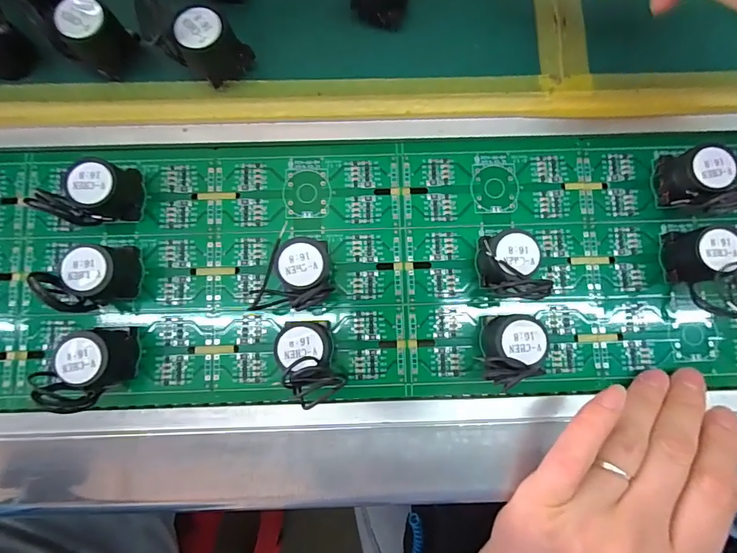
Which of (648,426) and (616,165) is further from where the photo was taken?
(616,165)

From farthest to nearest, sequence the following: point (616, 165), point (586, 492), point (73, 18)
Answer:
point (616, 165) > point (73, 18) > point (586, 492)

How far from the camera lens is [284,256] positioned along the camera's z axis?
0.193 meters

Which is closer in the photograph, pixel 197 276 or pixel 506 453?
pixel 506 453

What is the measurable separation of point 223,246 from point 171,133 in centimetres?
6.7

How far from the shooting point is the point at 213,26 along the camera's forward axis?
0.620 feet

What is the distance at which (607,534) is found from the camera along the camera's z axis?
162 millimetres

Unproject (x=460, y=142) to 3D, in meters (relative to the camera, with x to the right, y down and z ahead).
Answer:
(0.050, -0.072, 0.224)

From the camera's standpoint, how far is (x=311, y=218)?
0.222m

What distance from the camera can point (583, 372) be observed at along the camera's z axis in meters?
0.210

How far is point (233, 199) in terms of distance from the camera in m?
0.224

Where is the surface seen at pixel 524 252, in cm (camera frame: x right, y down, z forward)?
(7.2, -1.1, 19.2)

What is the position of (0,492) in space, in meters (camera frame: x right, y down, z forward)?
(-0.462, 0.271, 0.533)

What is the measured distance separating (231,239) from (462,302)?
0.411 feet

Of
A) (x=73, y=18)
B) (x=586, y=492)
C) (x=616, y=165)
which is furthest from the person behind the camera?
(x=616, y=165)

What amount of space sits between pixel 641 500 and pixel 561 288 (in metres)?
0.098

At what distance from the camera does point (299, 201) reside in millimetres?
223

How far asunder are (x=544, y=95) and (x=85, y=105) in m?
0.235

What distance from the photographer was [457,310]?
21.4 cm

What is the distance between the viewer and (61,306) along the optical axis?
7.66 inches

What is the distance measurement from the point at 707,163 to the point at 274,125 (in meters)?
0.214

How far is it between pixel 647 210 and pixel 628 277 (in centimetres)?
3.8

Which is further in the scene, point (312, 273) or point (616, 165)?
point (616, 165)
